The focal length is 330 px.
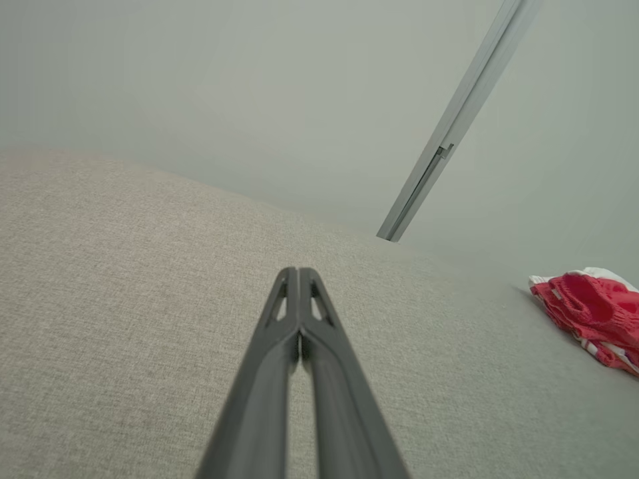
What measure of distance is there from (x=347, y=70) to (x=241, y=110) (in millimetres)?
209

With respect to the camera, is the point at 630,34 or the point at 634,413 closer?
the point at 634,413

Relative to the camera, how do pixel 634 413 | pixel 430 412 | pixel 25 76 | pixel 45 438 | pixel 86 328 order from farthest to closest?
pixel 25 76 > pixel 634 413 > pixel 430 412 > pixel 86 328 > pixel 45 438

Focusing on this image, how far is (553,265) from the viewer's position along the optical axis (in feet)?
2.877

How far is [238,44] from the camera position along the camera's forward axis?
545mm

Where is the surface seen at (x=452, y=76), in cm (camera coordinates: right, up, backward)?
(24.9, 30.7, -61.7)

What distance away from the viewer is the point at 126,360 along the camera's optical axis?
0.587 feet

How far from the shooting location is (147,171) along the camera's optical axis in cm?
40.6

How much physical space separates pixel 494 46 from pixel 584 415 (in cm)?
60.3

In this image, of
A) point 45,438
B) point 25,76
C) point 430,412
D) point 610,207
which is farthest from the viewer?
point 610,207

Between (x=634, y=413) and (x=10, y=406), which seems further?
(x=634, y=413)

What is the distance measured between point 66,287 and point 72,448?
0.107m

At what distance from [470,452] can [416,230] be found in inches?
24.41

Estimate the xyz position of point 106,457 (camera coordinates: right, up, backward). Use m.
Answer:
(-0.096, -0.098, -0.140)

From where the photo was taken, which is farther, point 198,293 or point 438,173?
point 438,173

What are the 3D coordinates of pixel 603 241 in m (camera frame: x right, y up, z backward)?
(0.717, -0.004, -0.843)

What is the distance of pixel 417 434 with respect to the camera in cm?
21.4

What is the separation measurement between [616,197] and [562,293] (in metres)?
0.532

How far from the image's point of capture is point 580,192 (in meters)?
0.770

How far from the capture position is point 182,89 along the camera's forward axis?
57.5cm

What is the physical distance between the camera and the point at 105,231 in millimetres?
266

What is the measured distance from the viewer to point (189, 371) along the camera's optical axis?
0.188 metres

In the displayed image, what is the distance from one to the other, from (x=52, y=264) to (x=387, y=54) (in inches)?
23.29
